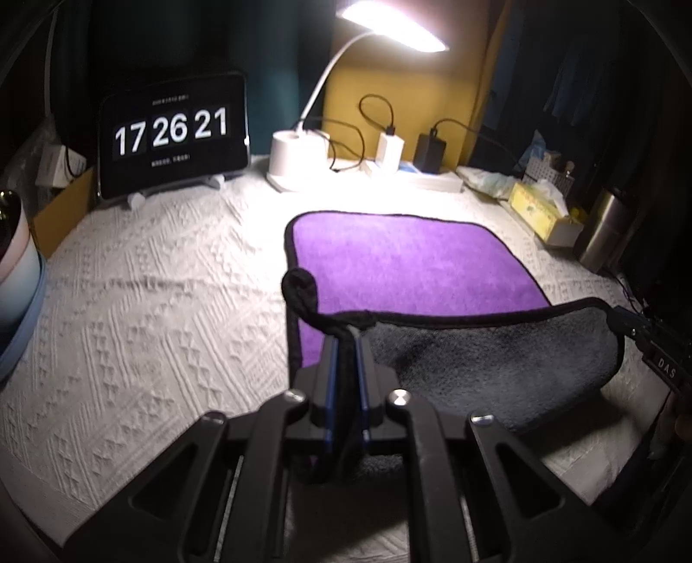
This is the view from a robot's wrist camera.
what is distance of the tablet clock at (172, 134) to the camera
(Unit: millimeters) 290 mm
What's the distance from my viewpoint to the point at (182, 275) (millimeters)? 213 mm
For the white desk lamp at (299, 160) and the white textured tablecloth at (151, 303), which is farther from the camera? the white desk lamp
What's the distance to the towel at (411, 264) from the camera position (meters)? 0.268 m
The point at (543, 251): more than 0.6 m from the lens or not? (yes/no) no
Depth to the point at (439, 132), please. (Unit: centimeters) 42.5 cm
